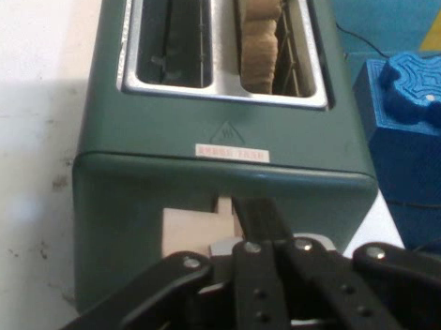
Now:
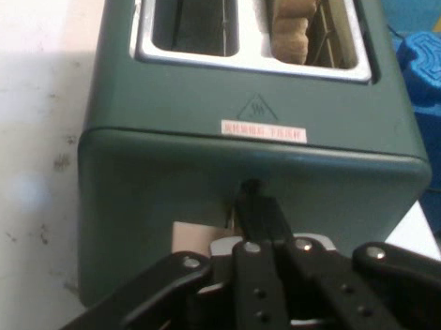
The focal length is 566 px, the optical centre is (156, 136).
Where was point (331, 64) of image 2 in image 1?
[296, 92]
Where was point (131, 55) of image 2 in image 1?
[118, 88]
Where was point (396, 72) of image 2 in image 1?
[350, 99]
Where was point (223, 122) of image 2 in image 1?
[197, 145]
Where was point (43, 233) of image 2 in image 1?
[43, 249]
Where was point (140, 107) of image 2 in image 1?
[125, 133]
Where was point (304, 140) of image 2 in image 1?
[267, 160]
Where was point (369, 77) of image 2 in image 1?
[325, 104]
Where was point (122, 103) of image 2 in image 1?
[110, 130]
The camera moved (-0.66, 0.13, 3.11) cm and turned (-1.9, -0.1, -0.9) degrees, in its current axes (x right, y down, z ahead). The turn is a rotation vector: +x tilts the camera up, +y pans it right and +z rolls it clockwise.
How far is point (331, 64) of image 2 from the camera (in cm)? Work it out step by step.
Same point in image 1: (296, 92)
Lens distortion: small
Corrected for the turn = (296, 92) rotated by (1.9, 0.1, 0.9) degrees = (298, 75)
Parallax in x = 298 − 331 = -33 px
Pixels from centre = 298 − 156 = 142 px
Depth = (focal length × move right − pixels from centre × move ahead) / parallax = (566 × (-0.66) − 142 × 3.11) / (-33) = (-373.56 − 441.62) / (-33) = -815.18 / (-33) = 24.7 cm
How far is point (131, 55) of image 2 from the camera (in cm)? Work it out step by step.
Same point in image 1: (118, 88)
Lens distortion: small
Corrected for the turn = (118, 88) rotated by (1.9, 0.1, 0.9) degrees = (120, 68)
Parallax in y = 68 − 55 = 13 px
Pixels from centre = 68 − 136 = -68 px
Depth = (focal length × move down − pixels from centre × move ahead) / parallax = (566 × 0.13 − (-68) × 3.11) / 13 = (73.58 − (-211.48)) / 13 = 285.06 / 13 = 21.9 cm
